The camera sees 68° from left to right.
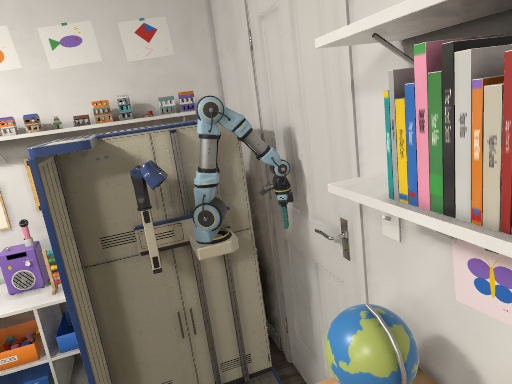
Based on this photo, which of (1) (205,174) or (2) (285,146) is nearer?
(1) (205,174)

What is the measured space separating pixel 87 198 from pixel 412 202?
4.157 feet

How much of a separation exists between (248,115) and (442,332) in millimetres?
1449

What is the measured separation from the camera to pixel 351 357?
0.807m

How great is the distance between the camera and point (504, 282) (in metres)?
0.738

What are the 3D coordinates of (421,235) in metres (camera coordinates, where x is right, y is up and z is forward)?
(0.411, -0.108, 0.938)

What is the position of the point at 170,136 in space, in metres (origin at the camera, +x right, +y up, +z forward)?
(-0.349, 0.227, 1.546)

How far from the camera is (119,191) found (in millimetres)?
1535

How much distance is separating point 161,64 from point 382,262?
1.813 meters

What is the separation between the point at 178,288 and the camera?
1.692 meters

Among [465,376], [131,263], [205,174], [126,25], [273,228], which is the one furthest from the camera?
[126,25]

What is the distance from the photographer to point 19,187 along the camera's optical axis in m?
2.182

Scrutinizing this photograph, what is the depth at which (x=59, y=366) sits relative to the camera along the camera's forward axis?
2.098m

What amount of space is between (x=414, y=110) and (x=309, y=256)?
1133mm

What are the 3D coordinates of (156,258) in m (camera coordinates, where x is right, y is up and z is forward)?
(-0.354, -0.237, 1.347)

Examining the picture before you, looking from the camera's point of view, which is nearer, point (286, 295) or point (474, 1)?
point (474, 1)

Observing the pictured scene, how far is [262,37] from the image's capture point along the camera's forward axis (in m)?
1.699

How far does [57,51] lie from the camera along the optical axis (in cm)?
212.1

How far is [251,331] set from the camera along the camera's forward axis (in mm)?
1851

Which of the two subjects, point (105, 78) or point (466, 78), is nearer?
point (466, 78)

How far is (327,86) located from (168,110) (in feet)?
4.559

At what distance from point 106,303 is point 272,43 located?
1.302 m

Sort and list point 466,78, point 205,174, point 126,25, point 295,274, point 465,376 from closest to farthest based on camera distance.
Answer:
point 466,78 < point 465,376 < point 205,174 < point 295,274 < point 126,25
